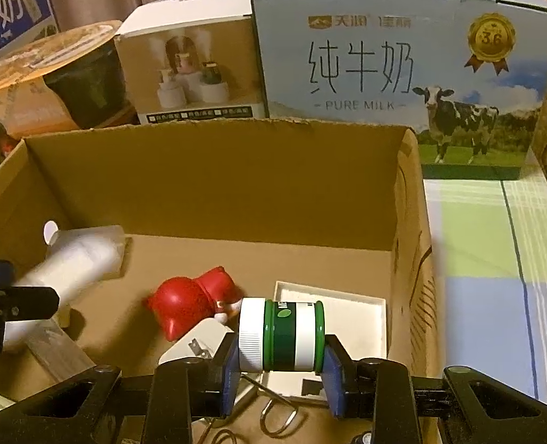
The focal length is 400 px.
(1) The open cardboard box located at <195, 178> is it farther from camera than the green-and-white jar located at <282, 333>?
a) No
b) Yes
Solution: b
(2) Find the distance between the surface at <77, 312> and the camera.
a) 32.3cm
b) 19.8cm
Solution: a
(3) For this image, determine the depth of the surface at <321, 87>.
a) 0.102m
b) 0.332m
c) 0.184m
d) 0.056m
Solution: b
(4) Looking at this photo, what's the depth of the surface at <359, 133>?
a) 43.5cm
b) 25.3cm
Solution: b
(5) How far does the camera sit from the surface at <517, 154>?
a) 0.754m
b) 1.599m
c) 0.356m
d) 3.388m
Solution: c
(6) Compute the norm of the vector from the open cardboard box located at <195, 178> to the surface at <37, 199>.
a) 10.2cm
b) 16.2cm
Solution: b
